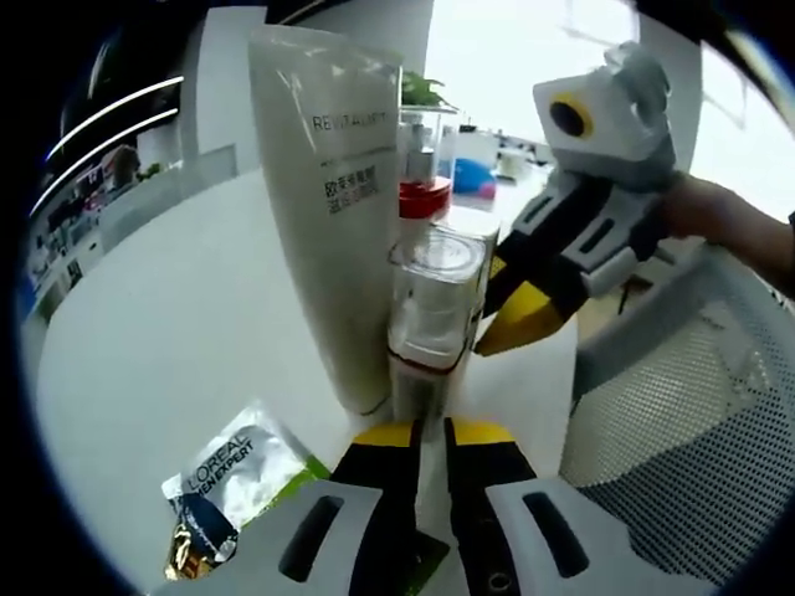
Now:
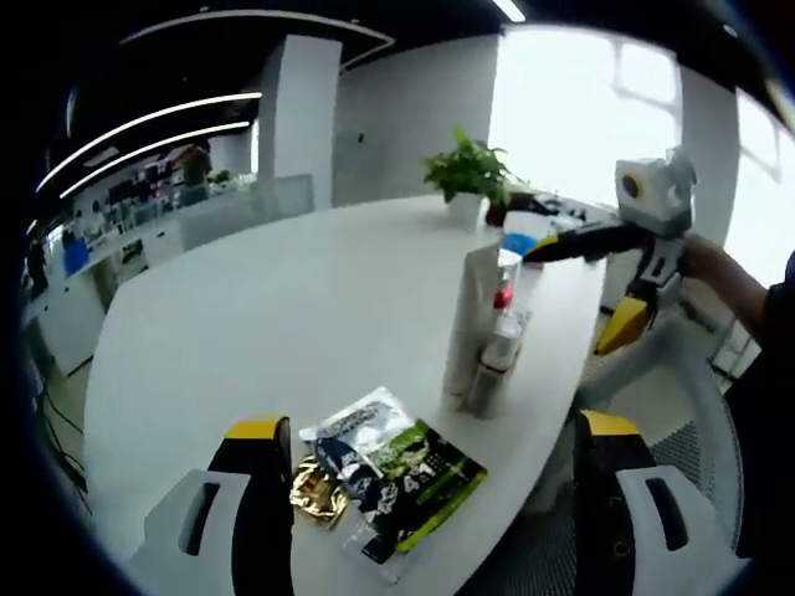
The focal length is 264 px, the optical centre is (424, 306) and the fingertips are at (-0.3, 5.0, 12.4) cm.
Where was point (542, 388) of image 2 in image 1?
[520, 377]
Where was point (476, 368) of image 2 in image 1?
[386, 363]
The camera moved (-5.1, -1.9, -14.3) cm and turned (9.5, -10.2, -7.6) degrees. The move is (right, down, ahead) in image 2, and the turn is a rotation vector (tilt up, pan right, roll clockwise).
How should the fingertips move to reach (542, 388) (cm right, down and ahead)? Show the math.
In image 1: (520, 377)
Lens distortion: too large to triangulate
Estimated depth ≈ 31.3 cm
Right of the camera ≈ 15.6 cm
Down from the camera ≈ 10.8 cm
Offset = (right, down, depth) - fingertips = (15.6, 10.8, 31.3) - (-0.3, 5.0, 12.4) = (15.9, 5.8, 18.9) cm
Between the fingers? no
